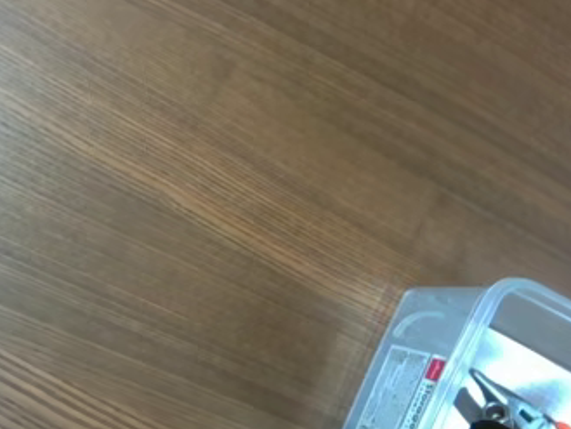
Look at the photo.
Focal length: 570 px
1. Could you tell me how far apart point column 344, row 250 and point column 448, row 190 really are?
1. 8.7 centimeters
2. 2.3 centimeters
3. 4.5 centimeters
1
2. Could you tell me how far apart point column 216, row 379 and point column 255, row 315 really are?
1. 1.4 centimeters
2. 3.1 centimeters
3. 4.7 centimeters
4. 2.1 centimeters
3
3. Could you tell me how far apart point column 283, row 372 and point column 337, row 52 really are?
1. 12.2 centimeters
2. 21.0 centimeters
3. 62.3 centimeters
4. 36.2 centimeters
2
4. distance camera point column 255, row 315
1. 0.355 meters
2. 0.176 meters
1
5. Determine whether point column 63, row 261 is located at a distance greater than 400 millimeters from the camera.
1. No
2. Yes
1
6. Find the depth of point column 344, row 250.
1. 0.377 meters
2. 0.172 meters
1
